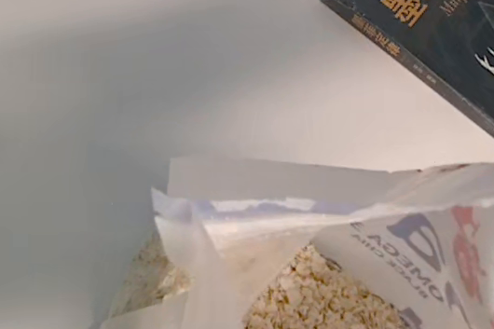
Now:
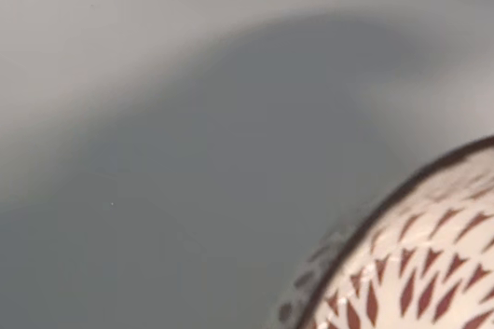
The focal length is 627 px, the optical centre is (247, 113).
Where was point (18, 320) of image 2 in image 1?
out of view
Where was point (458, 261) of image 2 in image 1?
out of view
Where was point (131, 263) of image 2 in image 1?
out of view
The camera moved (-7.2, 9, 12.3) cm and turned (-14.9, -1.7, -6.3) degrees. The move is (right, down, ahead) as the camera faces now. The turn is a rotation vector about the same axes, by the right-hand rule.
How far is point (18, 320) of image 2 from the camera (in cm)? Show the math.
Same point in image 1: out of view, so can't triangulate
Estimated depth ≈ 14.3 cm
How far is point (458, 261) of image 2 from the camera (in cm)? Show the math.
Same point in image 1: out of view, so can't triangulate
Estimated depth ≈ 13.7 cm
